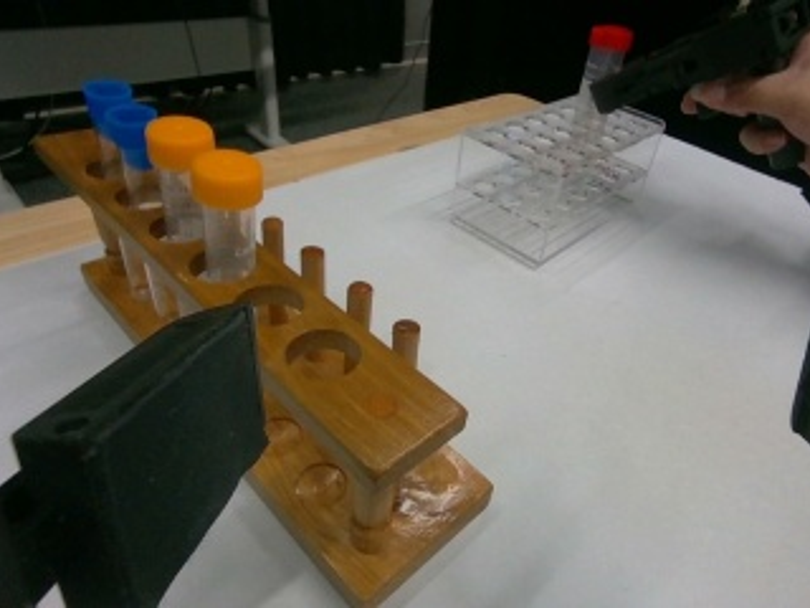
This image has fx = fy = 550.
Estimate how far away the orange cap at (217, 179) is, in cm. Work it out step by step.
Physical size ≈ 2.0 cm
Edges: (191, 179), (261, 179)
Size in pixels = 261 − 191 = 70 px
Distance = focal length × physical size ÷ size in pixels = 550 × 2.0 ÷ 70 = 15.7 cm
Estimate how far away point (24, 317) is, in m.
0.28
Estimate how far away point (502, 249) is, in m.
0.39
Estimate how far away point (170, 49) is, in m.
1.50
